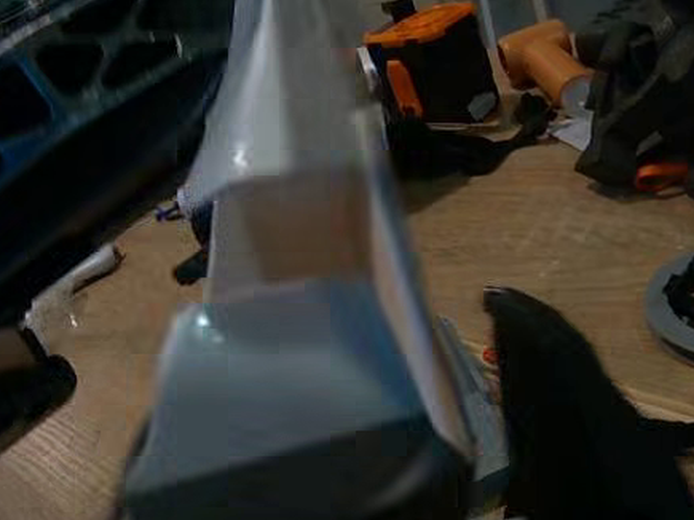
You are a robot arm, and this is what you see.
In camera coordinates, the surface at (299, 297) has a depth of 6 cm.
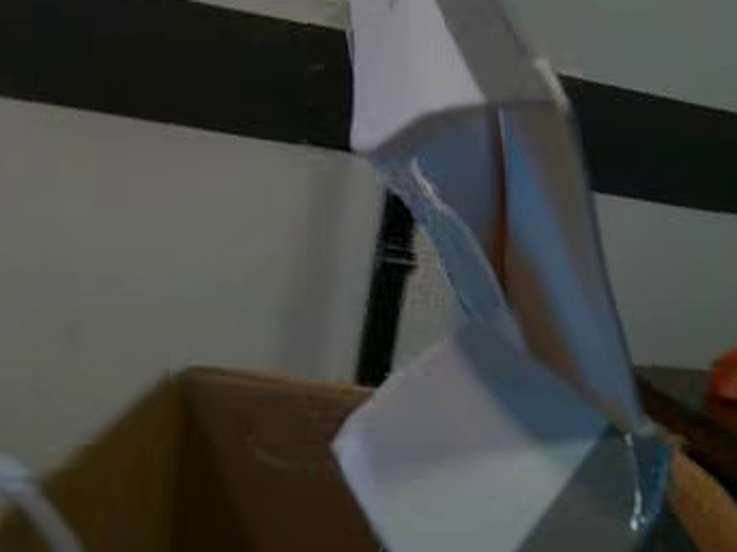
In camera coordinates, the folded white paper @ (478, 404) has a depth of 7 cm.
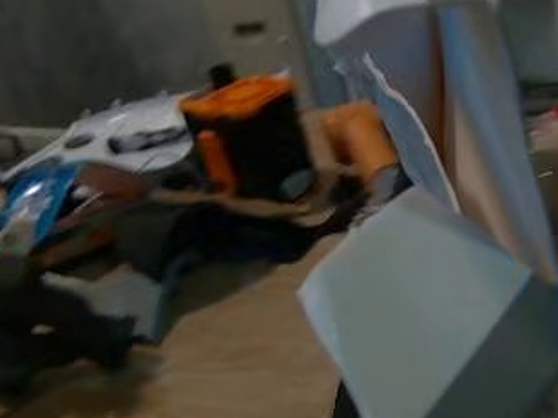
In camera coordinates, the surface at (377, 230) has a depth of 7 cm.
